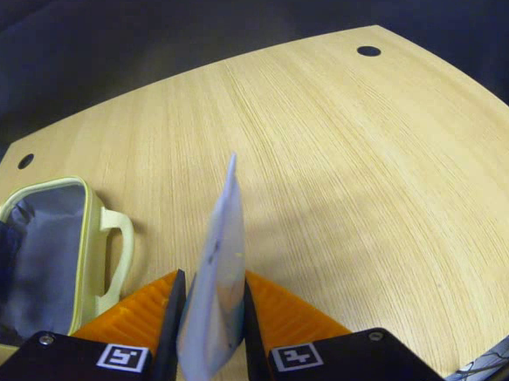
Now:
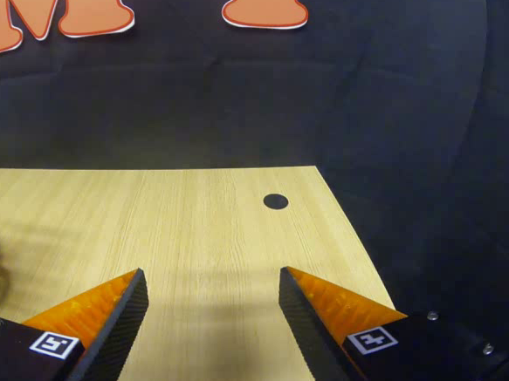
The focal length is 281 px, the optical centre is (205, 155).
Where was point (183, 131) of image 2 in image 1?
[263, 6]
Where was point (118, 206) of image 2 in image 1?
[228, 92]
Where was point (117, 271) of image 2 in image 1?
[277, 141]
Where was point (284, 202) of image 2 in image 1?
[376, 50]
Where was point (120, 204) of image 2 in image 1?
[229, 90]
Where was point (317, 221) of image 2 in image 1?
[414, 59]
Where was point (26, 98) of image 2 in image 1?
[84, 15]
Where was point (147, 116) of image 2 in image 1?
out of view
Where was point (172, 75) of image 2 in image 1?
out of view
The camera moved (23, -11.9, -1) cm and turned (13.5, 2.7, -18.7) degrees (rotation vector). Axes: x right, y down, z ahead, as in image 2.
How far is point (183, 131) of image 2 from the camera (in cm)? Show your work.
Match in image 1: (263, 6)
Lens distortion: too large to triangulate
Depth by eye ≈ 58.8 cm
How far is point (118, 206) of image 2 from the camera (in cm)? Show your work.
Match in image 1: (228, 92)
Lens distortion: too large to triangulate
Depth by eye ≈ 57.6 cm
